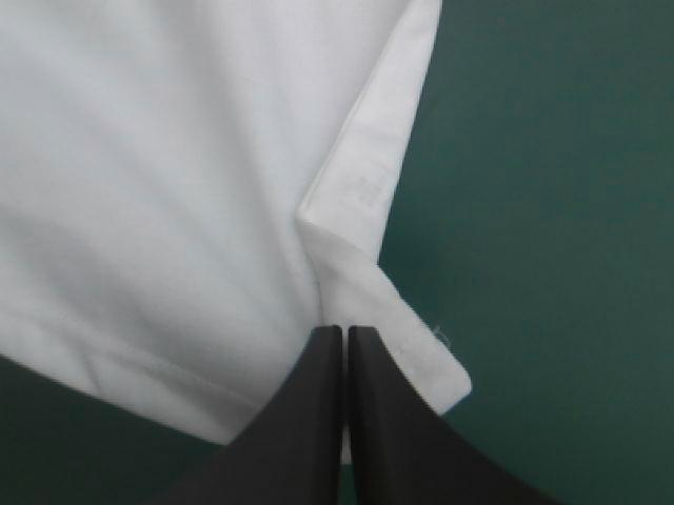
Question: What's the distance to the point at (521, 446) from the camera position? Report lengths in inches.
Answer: 10.9

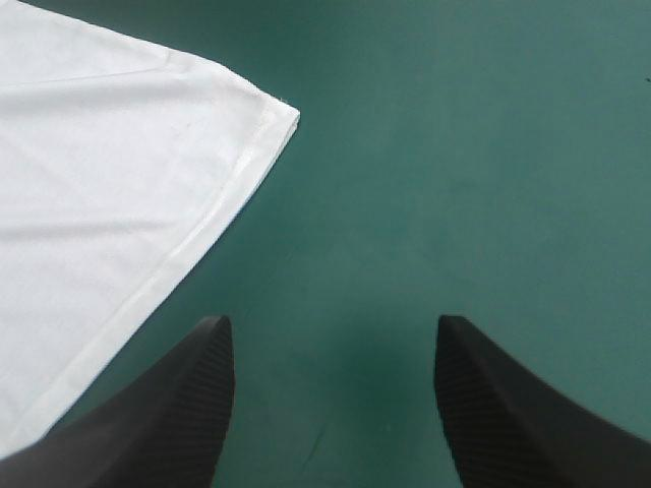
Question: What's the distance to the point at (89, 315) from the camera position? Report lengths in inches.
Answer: 12.4

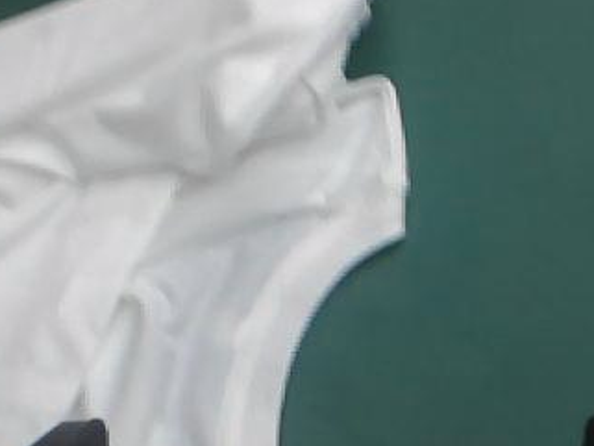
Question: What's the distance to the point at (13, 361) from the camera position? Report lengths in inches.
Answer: 16.6

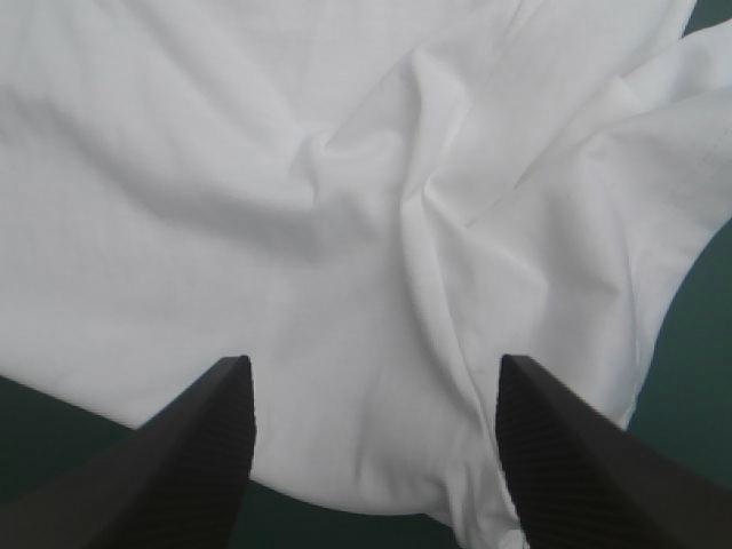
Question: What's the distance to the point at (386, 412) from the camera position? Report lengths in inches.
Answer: 9.0

